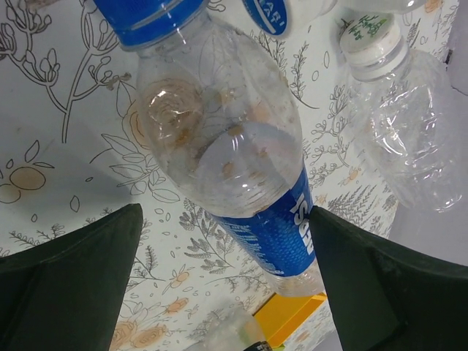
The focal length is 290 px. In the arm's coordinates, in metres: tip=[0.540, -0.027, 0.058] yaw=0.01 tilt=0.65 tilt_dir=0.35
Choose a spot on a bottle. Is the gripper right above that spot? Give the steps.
Bottle: at (259, 199)
Where the gripper would land: (225, 212)
Gap right in the picture ≈ 0.000 m
Gap up in the picture ≈ 0.027 m
Picture right, in the arm's axes = (cos(yaw), sin(yaw)) = (cos(0.01), sin(0.01)) = (1.000, 0.010)
Picture up, in the arm's axes = (-sin(yaw), cos(yaw)) = (-0.010, 1.000)
Move = gap right × picture right + gap up × picture up = 0.000 × (1.000, 0.010) + 0.027 × (-0.010, 1.000) = (0.000, 0.027) m
Goal = tip + move = (0.540, -0.027) + (0.000, 0.027) = (0.540, 0.000) m
Distance to move = √(0.000² + 0.027²) = 0.027 m
Lined up (within 0.02 m)? 0.027 ≥ 0.02, so no
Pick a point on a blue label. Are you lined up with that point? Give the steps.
Blue label: at (275, 235)
Where the gripper would land: (225, 212)
Gap right in the picture ≈ 0.011 m
Gap up in the picture ≈ -0.002 m
Picture right, in the arm's axes = (cos(yaw), sin(yaw)) = (cos(0.01), sin(0.01)) = (1.000, 0.010)
Picture up, in the arm's axes = (-sin(yaw), cos(yaw)) = (-0.010, 1.000)
Move = gap right × picture right + gap up × picture up = 0.011 × (1.000, 0.010) + (-0.002) × (-0.010, 1.000) = (0.011, -0.002) m
Goal = tip + move = (0.540, -0.027) + (0.011, -0.002) = (0.551, -0.029) m
Distance to move = √(0.011² + (-0.002)²) = 0.011 m
Lined up (within 0.02 m)? 0.011 < 0.02, so yes
